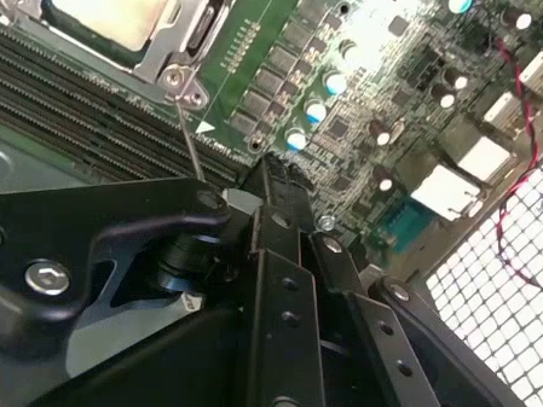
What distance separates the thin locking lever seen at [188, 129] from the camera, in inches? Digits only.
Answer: 8.2
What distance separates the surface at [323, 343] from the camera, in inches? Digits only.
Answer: 3.7
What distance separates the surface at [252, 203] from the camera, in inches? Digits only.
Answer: 5.2
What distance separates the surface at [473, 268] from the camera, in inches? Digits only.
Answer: 7.2
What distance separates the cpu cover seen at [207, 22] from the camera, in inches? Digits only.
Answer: 7.2
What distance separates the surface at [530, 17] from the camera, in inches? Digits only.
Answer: 6.9
